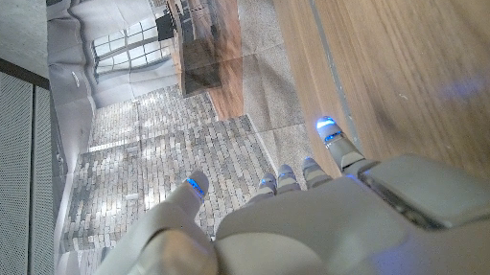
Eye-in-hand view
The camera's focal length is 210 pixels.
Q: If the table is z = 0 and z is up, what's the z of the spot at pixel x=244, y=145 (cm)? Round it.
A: Its height is 16 centimetres.
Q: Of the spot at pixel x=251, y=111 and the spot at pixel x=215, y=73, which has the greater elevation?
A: It's the spot at pixel x=215, y=73.
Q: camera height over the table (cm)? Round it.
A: The camera is at 10 centimetres.
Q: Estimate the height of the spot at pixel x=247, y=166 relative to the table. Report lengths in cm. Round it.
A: It's 16 centimetres up.
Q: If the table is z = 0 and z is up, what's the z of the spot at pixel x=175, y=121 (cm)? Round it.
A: It's 35 centimetres up.
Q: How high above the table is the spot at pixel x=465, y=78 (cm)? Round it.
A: Its height is 0 centimetres.
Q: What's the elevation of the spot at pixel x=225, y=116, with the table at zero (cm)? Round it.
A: Its height is 20 centimetres.
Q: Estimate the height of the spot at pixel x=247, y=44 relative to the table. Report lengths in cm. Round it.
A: Its height is 10 centimetres.
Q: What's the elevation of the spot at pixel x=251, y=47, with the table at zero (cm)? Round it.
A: It's 8 centimetres up.
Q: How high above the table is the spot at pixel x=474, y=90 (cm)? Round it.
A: Its height is 0 centimetres.
